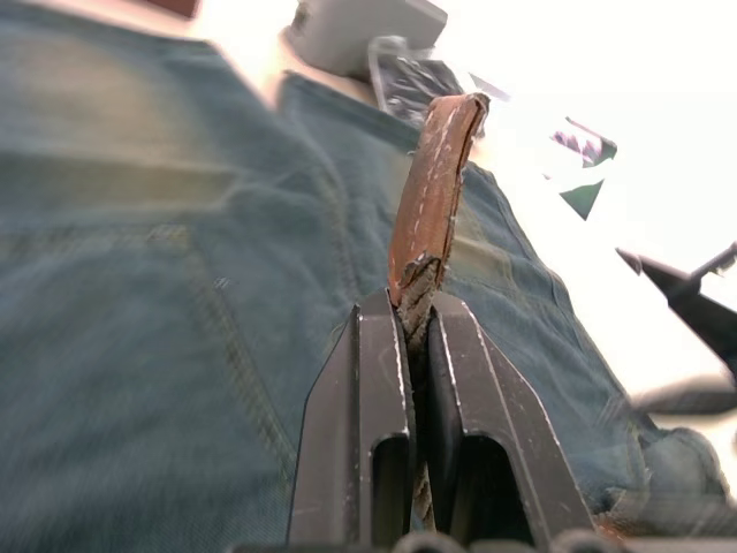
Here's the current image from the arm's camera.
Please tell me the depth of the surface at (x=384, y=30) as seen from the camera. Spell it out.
Fifty centimetres.
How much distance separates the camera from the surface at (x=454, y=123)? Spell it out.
Nine centimetres.
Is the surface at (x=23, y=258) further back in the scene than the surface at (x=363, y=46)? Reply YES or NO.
NO.
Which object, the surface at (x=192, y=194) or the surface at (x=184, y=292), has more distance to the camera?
The surface at (x=192, y=194).
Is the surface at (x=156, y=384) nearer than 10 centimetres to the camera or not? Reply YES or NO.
NO.
